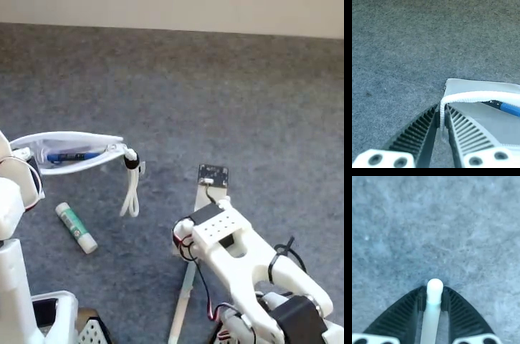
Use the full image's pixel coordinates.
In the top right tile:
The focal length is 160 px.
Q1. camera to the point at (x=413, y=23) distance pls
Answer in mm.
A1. about 322 millimeters

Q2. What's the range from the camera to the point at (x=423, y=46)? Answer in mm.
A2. about 307 millimeters

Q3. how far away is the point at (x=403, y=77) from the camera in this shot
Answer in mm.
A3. about 293 millimeters

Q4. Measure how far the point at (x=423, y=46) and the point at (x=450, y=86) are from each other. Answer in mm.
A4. about 98 millimeters

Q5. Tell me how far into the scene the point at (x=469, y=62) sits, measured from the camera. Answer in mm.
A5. about 293 millimeters

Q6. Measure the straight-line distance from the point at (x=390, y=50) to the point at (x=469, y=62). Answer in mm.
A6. about 151 millimeters

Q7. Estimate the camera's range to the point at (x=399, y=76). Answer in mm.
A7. about 293 millimeters

